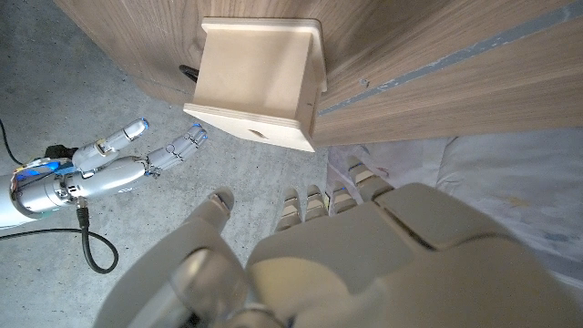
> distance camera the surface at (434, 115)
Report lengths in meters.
About 0.356 meters from the camera.
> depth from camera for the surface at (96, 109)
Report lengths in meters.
It's 0.666 meters away.
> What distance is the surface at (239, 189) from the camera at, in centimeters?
86.3 centimeters from the camera.
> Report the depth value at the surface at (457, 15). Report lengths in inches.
That's 6.7 inches.
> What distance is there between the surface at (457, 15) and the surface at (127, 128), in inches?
roughly 15.2 inches
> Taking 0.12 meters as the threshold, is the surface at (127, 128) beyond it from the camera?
yes
